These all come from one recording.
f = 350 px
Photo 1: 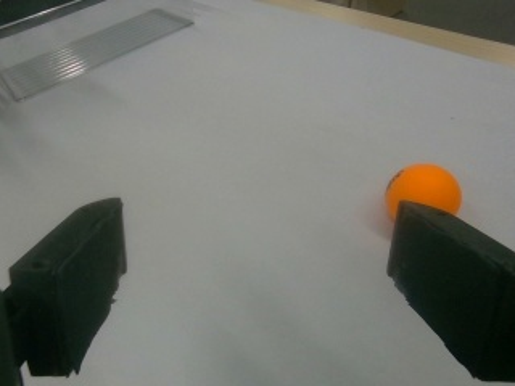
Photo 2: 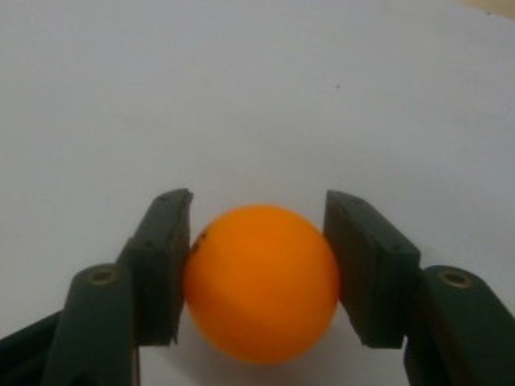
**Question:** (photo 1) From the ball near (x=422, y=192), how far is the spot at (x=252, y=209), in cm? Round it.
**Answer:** 11 cm

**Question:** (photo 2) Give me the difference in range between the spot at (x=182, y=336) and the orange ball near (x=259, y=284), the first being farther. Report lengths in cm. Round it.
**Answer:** 4 cm

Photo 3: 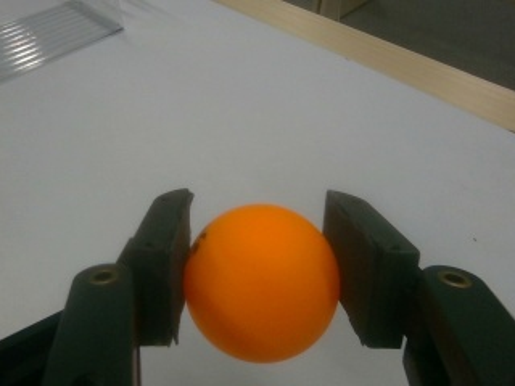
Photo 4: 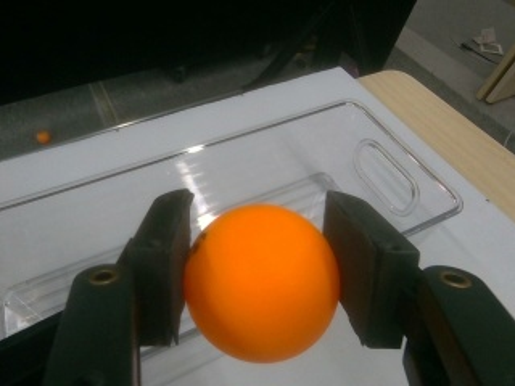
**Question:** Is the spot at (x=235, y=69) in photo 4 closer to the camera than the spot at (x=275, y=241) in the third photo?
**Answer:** No

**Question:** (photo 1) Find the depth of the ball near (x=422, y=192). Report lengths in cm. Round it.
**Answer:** 21 cm

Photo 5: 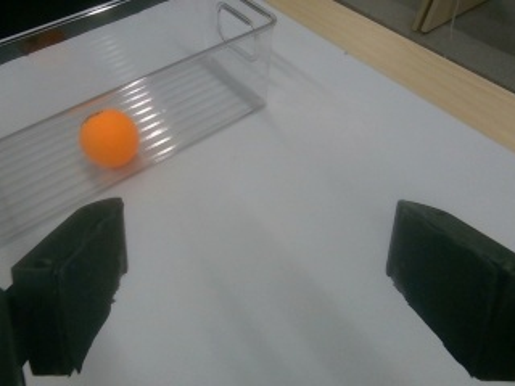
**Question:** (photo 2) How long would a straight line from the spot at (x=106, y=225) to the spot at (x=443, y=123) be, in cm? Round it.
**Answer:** 17 cm

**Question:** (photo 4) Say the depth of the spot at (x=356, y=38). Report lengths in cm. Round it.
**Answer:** 122 cm

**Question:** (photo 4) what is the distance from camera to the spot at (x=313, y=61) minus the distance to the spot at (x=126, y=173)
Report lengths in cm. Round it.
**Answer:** 123 cm

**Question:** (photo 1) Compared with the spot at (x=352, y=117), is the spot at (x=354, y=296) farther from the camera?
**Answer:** No

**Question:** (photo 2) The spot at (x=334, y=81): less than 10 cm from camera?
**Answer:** No

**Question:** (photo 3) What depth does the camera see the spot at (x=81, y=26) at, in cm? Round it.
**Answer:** 33 cm

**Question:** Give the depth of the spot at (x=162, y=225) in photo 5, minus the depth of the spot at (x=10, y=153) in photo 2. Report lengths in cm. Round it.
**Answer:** 7 cm

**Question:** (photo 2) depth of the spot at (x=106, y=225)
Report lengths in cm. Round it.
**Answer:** 14 cm

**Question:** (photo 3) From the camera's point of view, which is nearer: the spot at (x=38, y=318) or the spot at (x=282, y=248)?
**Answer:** The spot at (x=282, y=248)

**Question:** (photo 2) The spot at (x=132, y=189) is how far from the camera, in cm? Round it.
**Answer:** 15 cm

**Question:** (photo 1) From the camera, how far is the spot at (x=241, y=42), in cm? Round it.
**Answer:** 42 cm

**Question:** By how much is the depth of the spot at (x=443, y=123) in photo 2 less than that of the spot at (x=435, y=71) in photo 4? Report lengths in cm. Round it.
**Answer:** 146 cm

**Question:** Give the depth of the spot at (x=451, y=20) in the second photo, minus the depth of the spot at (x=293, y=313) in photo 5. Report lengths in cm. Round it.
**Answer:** 3 cm

